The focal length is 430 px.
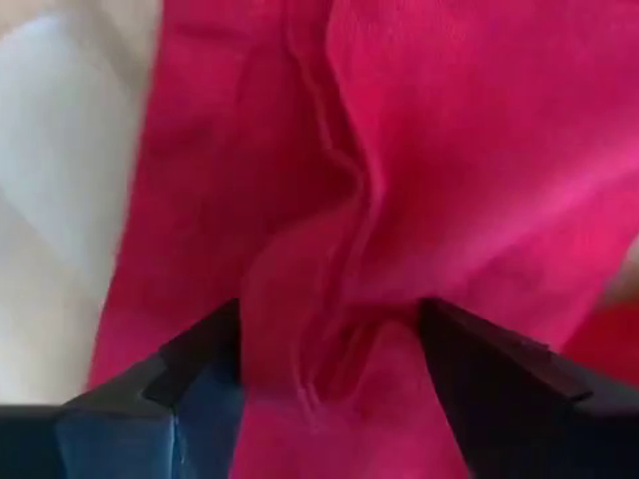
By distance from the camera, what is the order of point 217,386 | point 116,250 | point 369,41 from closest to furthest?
point 217,386 → point 369,41 → point 116,250

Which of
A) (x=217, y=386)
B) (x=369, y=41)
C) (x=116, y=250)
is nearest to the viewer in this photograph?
(x=217, y=386)

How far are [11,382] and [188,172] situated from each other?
0.090m

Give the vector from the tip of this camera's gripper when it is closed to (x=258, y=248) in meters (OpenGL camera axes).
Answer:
(-0.021, 0.017, -0.001)

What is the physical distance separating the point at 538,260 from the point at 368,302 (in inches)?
1.84

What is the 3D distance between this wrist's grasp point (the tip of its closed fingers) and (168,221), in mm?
51

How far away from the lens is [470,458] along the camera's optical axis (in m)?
0.087

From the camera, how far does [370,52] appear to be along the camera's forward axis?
3.78 inches

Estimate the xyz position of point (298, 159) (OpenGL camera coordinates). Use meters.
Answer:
(-0.005, 0.019, -0.104)

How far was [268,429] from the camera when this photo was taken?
0.378 feet

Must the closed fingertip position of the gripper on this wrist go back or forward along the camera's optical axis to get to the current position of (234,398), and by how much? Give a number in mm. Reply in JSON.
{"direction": "back", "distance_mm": 23}

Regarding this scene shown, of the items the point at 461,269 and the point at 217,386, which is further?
the point at 461,269

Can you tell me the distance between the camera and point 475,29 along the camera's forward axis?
0.097m

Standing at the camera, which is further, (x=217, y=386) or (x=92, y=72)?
(x=92, y=72)

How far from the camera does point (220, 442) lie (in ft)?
0.255

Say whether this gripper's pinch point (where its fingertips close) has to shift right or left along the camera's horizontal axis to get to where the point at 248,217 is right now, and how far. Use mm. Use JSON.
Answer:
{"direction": "left", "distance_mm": 24}

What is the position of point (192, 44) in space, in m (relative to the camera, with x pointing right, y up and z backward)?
(-0.029, 0.044, -0.097)

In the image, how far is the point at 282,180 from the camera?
0.106 m

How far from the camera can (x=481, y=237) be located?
0.338ft

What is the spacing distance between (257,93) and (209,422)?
0.236 ft

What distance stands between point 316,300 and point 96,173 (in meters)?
0.064

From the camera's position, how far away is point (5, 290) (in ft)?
0.384

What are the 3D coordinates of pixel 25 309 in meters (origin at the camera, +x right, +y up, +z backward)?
(-0.085, -0.020, -0.120)

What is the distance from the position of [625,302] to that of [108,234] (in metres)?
0.149

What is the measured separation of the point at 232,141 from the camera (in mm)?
105
